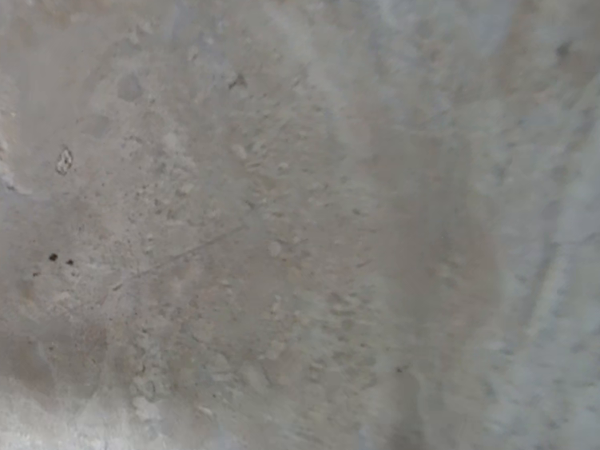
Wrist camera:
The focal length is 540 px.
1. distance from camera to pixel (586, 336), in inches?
4.8
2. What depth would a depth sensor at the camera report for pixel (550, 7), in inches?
4.6
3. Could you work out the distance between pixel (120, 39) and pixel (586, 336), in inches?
4.0
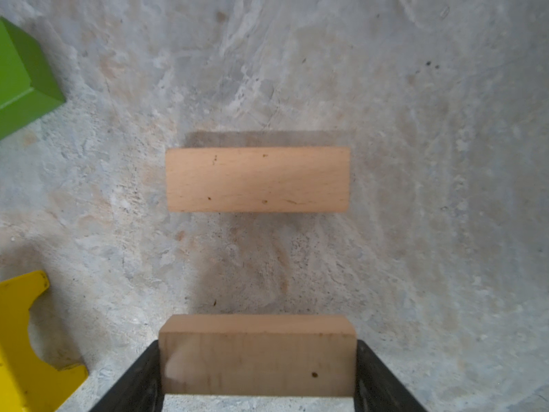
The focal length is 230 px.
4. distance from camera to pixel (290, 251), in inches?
4.3
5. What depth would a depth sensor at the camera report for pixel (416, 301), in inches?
4.5
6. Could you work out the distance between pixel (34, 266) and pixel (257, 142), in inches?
5.0
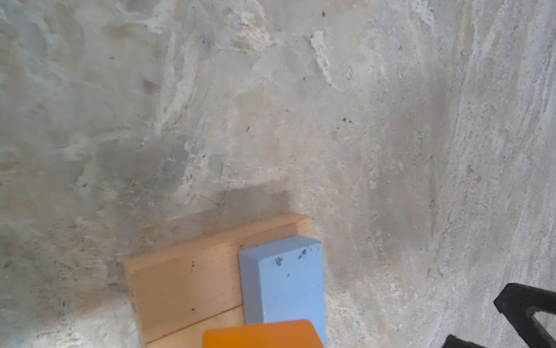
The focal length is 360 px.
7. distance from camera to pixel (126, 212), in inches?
4.8
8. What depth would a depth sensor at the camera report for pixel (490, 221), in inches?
10.6
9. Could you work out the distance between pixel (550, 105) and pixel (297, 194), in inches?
10.1
